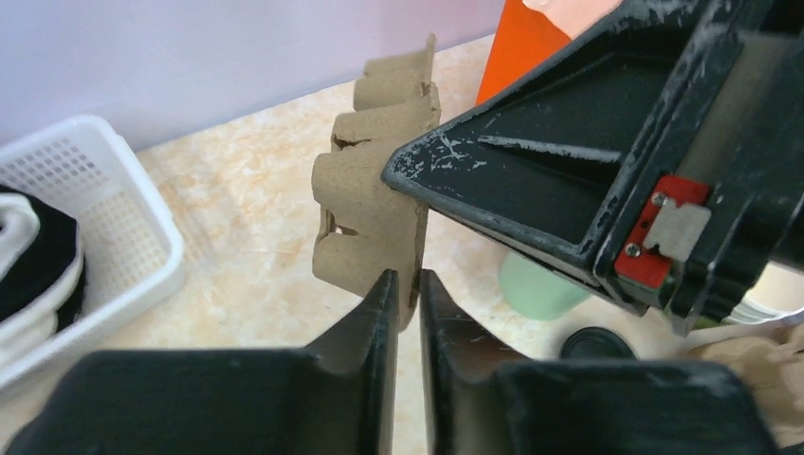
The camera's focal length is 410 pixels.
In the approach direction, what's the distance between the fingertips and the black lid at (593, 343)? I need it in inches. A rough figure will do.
5in

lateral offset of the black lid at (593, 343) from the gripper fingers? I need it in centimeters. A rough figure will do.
right by 22cm

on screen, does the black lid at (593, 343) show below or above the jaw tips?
below

